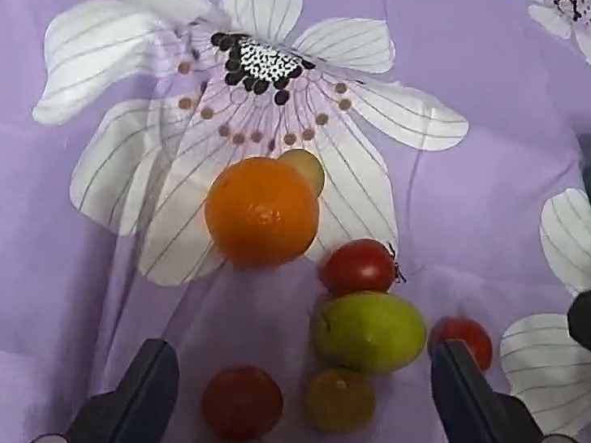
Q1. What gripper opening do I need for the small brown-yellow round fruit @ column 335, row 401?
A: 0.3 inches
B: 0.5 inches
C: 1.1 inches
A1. C: 1.1 inches

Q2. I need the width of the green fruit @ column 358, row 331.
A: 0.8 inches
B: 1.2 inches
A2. B: 1.2 inches

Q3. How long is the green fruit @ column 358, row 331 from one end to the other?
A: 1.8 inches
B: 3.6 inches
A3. A: 1.8 inches

